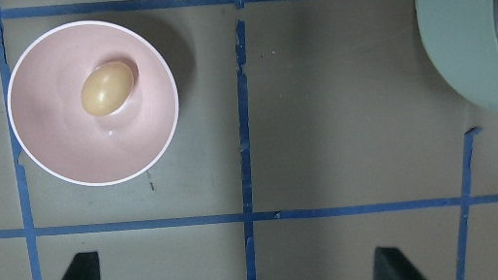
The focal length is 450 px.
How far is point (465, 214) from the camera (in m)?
0.499
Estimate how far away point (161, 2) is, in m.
0.445
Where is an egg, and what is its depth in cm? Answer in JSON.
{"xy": [106, 89], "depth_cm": 42.9}
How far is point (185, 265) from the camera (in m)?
0.506
